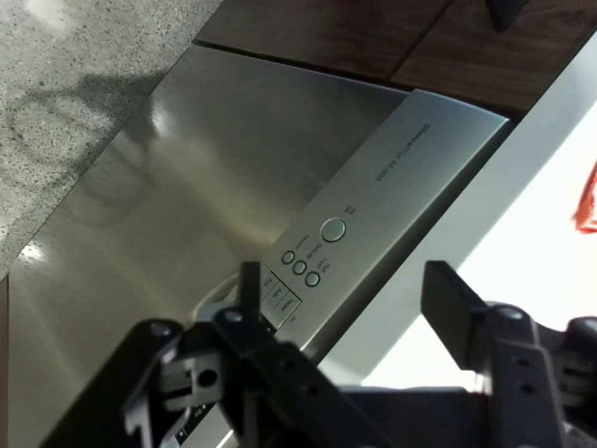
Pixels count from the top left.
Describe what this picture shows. A black gripper is seen from above over the front of a stainless steel appliance with buttons, beside a white surface, dark wood-look panels and a speckled floor.
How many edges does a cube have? 12 edges
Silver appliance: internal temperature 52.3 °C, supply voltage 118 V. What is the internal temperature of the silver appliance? The internal temperature of the silver appliance is 52.3 °C.
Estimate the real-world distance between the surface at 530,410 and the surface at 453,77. That's roughly 15.0 inches.
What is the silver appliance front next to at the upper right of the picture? It is next to dark brown wood-look panels.
